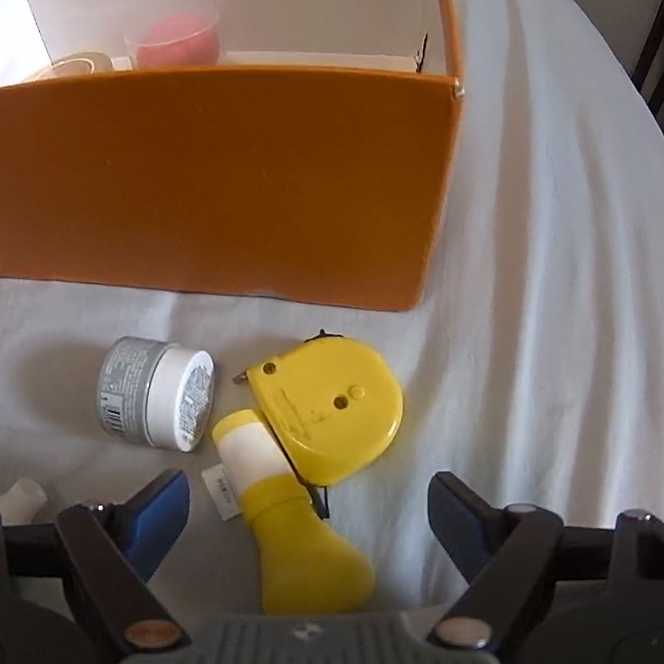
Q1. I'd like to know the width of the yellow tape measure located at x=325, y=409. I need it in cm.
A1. 4.7cm

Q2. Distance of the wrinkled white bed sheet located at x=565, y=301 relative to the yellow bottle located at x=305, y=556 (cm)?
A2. 16.2cm

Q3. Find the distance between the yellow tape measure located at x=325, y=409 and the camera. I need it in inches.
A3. 7.3in

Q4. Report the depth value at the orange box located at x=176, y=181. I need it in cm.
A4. 16.9cm

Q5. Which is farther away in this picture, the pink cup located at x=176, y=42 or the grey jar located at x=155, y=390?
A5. The pink cup

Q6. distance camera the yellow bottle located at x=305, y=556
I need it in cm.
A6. 15.7cm

